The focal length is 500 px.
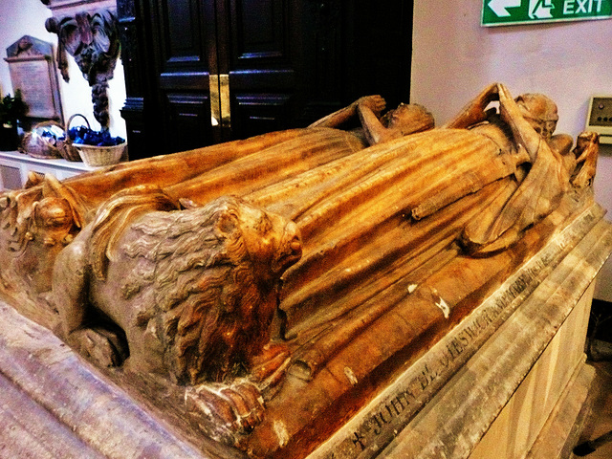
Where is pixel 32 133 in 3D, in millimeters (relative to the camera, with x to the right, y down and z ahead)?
(-2531, -891, 4594)

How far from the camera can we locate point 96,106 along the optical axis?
14.2 ft

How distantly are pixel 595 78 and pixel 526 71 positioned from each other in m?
0.30

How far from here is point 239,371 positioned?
0.81 metres

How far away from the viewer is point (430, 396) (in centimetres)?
103

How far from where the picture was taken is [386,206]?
131cm

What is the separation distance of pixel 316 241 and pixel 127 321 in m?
0.47

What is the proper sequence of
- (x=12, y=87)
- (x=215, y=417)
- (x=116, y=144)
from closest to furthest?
(x=215, y=417) → (x=116, y=144) → (x=12, y=87)

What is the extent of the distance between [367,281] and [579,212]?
1.19 metres

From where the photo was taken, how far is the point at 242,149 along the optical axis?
1.57m

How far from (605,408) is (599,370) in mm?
289

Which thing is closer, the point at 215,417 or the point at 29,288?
the point at 215,417

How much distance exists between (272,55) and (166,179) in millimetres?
1507

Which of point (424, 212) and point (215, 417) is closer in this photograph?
point (215, 417)

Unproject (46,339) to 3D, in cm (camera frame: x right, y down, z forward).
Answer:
(-59, 25, 113)

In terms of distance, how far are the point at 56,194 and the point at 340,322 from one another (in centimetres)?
70

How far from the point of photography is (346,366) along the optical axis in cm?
94

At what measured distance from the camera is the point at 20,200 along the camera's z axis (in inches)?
45.5

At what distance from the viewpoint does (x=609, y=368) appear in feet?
8.01

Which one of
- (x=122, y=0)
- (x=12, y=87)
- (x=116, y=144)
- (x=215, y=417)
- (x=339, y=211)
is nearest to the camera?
(x=215, y=417)

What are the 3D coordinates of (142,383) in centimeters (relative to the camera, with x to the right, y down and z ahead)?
(-28, 27, 86)

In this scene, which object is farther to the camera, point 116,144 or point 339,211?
point 116,144

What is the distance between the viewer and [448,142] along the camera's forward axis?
5.45ft
